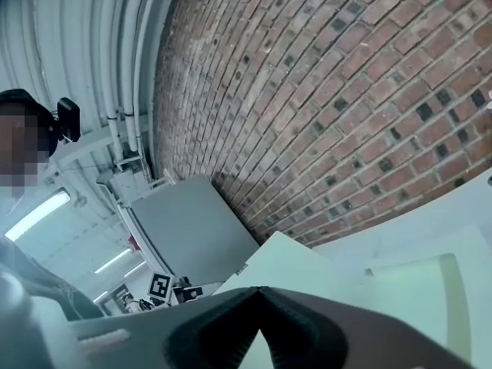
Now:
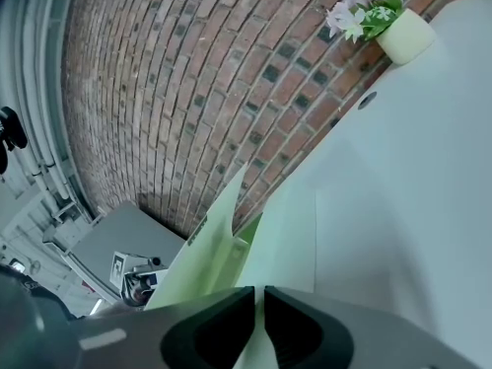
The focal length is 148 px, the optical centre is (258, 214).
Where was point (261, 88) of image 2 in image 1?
[411, 121]
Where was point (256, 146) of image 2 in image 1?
[382, 173]
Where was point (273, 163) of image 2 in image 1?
[390, 196]
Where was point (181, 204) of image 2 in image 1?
[263, 198]
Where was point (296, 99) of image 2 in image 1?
[437, 146]
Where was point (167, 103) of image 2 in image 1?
[299, 92]
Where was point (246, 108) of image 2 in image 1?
[389, 132]
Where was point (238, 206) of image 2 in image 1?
[327, 222]
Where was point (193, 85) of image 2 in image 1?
[339, 86]
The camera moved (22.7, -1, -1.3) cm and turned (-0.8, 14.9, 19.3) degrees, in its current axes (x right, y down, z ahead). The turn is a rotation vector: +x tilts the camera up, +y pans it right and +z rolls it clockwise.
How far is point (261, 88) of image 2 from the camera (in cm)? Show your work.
Same point in image 1: (411, 121)
Lens distortion: too large to triangulate
Estimated depth ≈ 35.5 cm
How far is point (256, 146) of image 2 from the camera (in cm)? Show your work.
Same point in image 1: (382, 173)
Lens distortion: too large to triangulate
Estimated depth ≈ 47.9 cm
